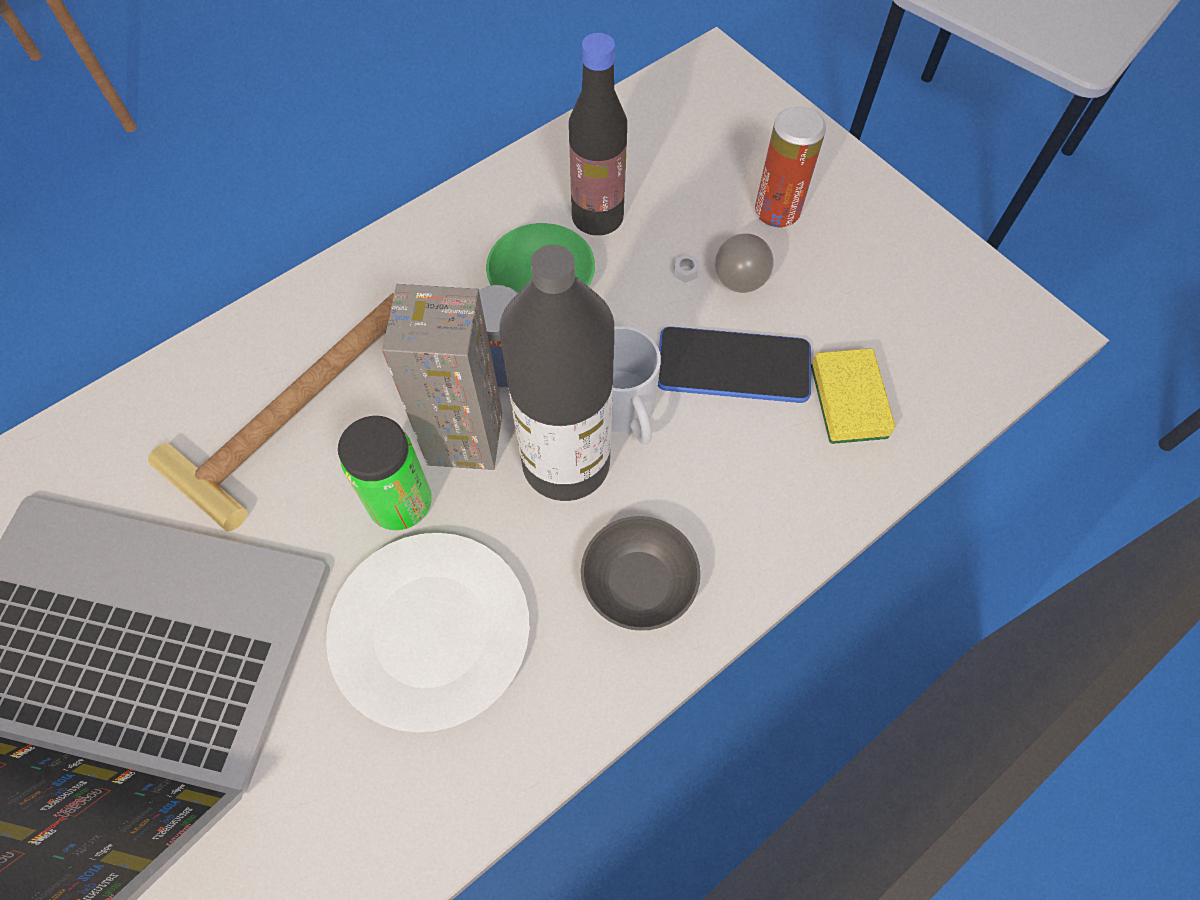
Distance from the can seen at (789, 166) to the nut seen at (688, 263)? No need to be exact. Reply in plain English. -> They're about 0.15 meters apart.
Distance from the spot at pixel (482, 761) to the bottle seen at (560, 377)? No need to be exact. Reply in plain English. -> They're about 0.34 meters apart.
Distance from the spot at pixel (422, 603) to the spot at pixel (704, 377)? No need to be exact. Reply in plain English. -> They're about 0.36 meters apart.
